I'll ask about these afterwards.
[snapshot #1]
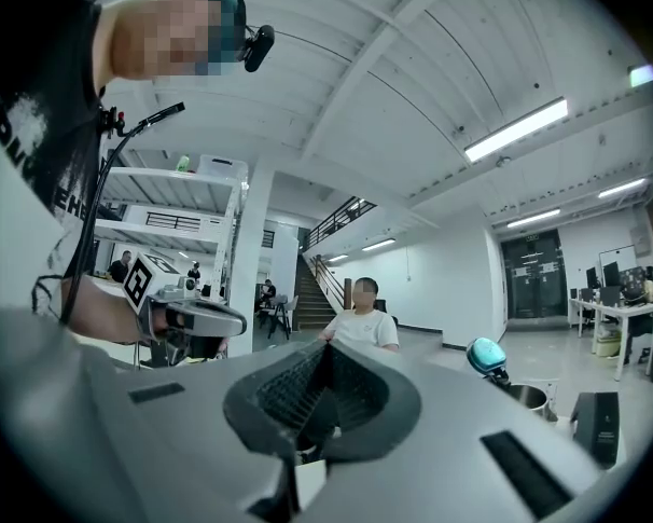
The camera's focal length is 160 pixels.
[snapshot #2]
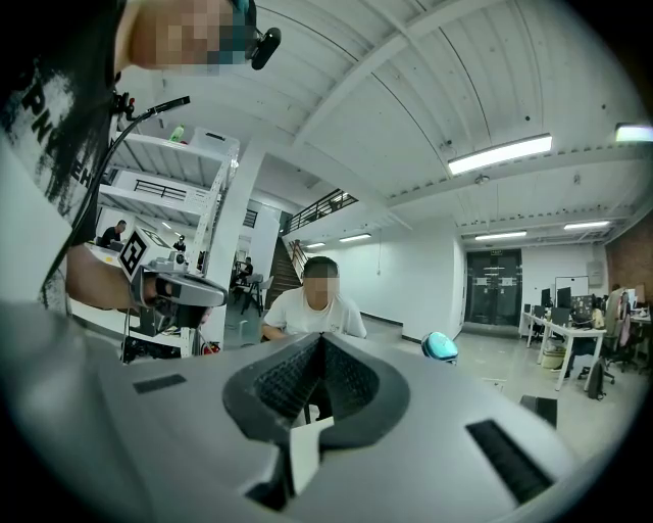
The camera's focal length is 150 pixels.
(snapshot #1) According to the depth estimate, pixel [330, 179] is 2.02 m from the camera.
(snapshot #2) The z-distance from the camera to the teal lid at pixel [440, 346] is 0.25 m.
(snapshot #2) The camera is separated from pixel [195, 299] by 0.17 m.
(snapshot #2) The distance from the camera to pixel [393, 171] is 2.07 m.
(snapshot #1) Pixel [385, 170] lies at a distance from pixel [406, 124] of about 0.78 m.
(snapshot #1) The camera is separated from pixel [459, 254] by 2.79 m.
